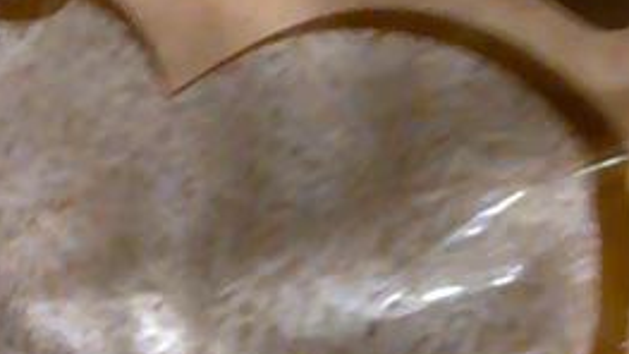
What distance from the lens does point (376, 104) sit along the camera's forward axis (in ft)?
0.396

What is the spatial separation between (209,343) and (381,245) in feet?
0.110

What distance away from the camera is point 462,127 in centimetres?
11.6

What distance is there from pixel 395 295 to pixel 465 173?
21 mm

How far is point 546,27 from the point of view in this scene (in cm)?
11.2

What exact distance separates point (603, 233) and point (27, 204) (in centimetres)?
9.8

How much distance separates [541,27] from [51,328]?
98 millimetres

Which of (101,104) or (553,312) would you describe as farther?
(101,104)

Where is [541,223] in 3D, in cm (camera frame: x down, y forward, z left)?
(0.7, 11.4, -3.3)

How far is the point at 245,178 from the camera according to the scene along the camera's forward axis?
0.129m

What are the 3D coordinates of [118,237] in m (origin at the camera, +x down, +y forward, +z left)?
(0.010, 0.137, 0.034)

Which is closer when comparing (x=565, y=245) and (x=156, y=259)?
(x=565, y=245)

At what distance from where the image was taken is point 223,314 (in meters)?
0.129

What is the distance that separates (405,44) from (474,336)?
0.045 m

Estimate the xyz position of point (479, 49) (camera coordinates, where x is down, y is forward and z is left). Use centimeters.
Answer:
(-1.9, 11.5, -2.5)

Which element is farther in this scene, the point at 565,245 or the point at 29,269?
the point at 29,269

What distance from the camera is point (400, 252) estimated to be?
120 millimetres

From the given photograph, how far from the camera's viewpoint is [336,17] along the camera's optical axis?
122 millimetres

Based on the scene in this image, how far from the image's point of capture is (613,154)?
0.111 meters

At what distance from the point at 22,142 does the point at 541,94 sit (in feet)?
0.300

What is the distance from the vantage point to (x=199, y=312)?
0.131 metres
